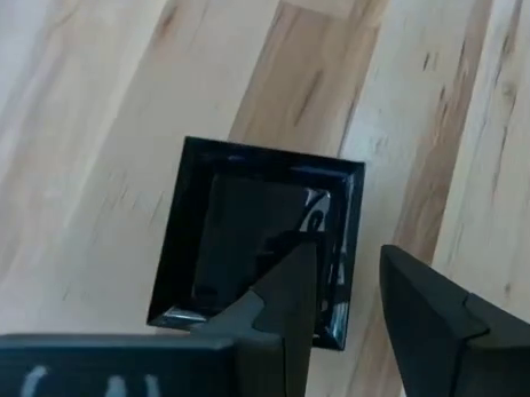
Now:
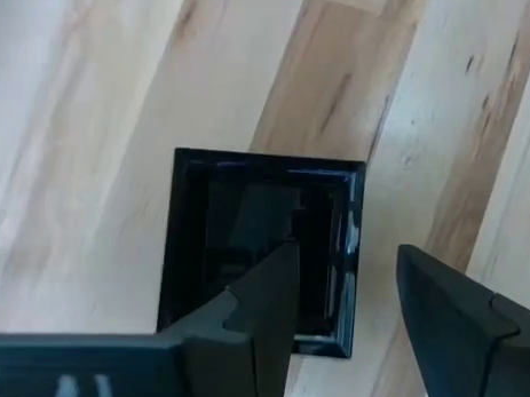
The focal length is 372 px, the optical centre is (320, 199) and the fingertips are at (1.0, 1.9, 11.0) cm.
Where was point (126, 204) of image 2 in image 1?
[104, 192]
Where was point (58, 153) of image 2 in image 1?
[33, 147]
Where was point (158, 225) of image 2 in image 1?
[138, 212]
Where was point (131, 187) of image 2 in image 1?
[110, 175]
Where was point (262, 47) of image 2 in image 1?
[240, 48]
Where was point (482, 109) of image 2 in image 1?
[440, 99]
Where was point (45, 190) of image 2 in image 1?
[16, 182]
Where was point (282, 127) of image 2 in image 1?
[259, 119]
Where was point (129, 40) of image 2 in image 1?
[112, 39]
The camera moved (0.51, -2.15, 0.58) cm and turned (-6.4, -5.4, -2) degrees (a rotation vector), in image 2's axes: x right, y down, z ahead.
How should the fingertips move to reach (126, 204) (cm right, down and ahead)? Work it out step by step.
In image 1: (104, 192)
Lens distortion: small
Corrected for the turn = (104, 192) rotated by (6.4, 5.4, 2) degrees = (148, 145)
Parallax in y = 145 - 204 = -59 px
Pixels from centre = 145 - 199 = -54 px
Depth = (focal length * move down - pixels from centre * move ahead) / parallax = (372 * (-2.15) - (-54) * 0.58) / (-59) = (-799.8 - (-31.32)) / (-59) = -768.48 / (-59) = 13.0 cm
Right of the camera = (x - centre x) * depth / focal length = (126 - 320) * 13.0 / 372 = -6.8 cm
Down from the camera = (y - centre y) * depth / focal length = (204 - 199) * 13.0 / 372 = 0.2 cm
From the fingertips = (right, down, depth) - fingertips = (-6.8, 0.2, 13.0) - (1.0, 1.9, 11.0) = (-7.8, -1.7, 2.0) cm
Would closing now pinch that exact spot? no
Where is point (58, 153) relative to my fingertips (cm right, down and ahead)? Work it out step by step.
In image 1: (33, 147)
Lens distortion: small
Corrected for the turn = (33, 147) rotated by (6.4, 5.4, 2) degrees = (82, 100)
Parallax in y = 100 - 153 = -53 px
Pixels from centre = 100 - 199 = -99 px
Depth = (focal length * move down - pixels from centre * move ahead) / parallax = (372 * (-2.15) - (-99) * 0.58) / (-53) = (-799.8 - (-57.42)) / (-53) = -742.38 / (-53) = 14.0 cm
Right of the camera = (x - centre x) * depth / focal length = (58 - 320) * 14.0 / 372 = -9.9 cm
Down from the camera = (y - centre y) * depth / focal length = (153 - 199) * 14.0 / 372 = -1.7 cm
From the fingertips = (right, down, depth) - fingertips = (-9.9, -1.7, 14.0) - (1.0, 1.9, 11.0) = (-10.9, -3.6, 3.0) cm
Would closing now pinch that exact spot? no
